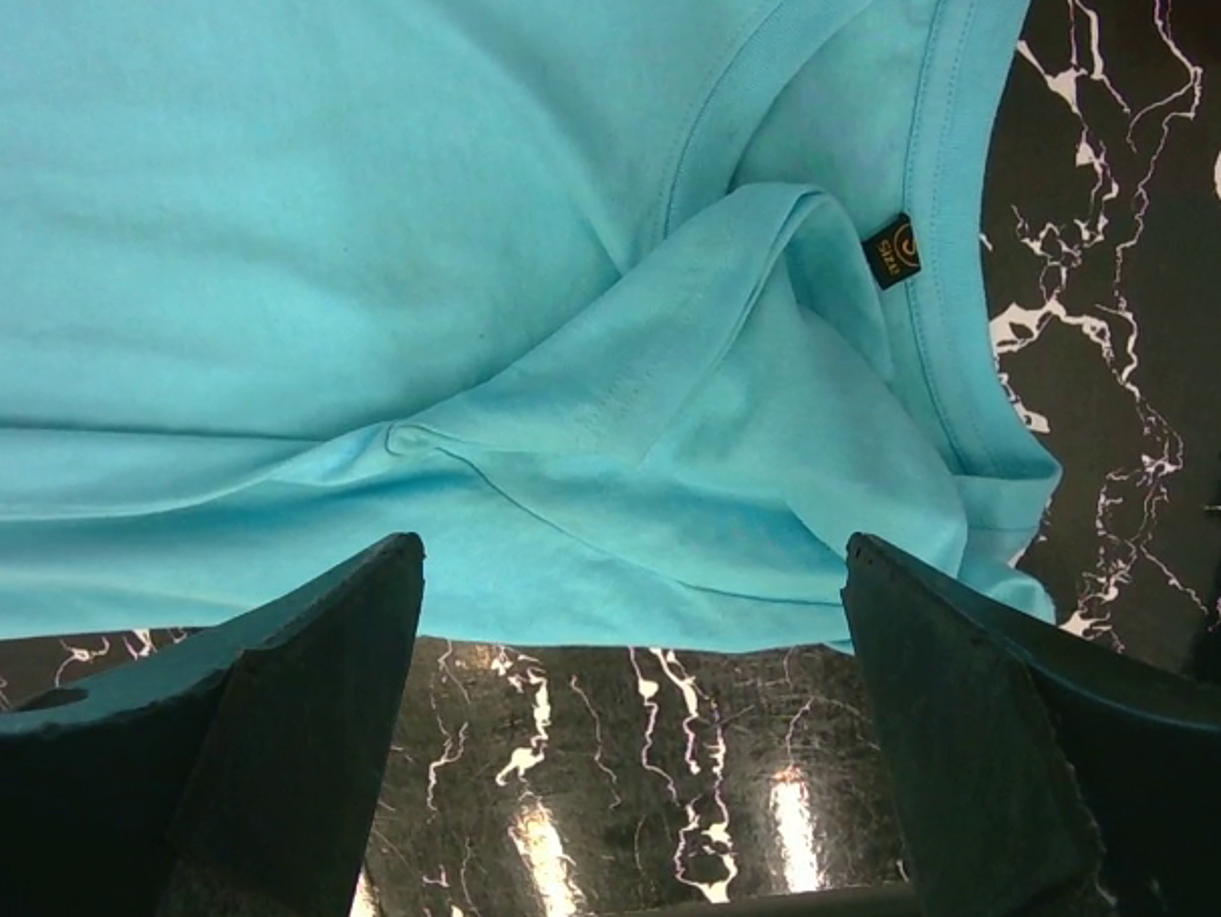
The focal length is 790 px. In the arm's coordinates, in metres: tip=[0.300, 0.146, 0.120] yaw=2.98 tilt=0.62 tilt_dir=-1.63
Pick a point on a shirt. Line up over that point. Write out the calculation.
Shirt: pixel (490, 222)
Spot straight below the gripper: (652, 448)
Gap right in the picture ≈ -0.050 m
Gap up in the picture ≈ 0.064 m
Picture right, in the arm's axes = (cos(yaw), sin(yaw)) = (cos(2.98), sin(2.98)) = (-0.987, 0.161)
Picture up, in the arm's axes = (-sin(yaw), cos(yaw)) = (-0.161, -0.987)
Move = gap right × picture right + gap up × picture up = -0.050 × (-0.987, 0.161) + 0.064 × (-0.161, -0.987) = (0.039, -0.071) m
Goal = tip + move = (0.300, 0.146) + (0.039, -0.071) = (0.339, 0.075) m
Distance to move = √(0.039² + (-0.071)²) = 0.081 m
Lined up already (within 0.02 m)? 0.081 ≥ 0.02, so no
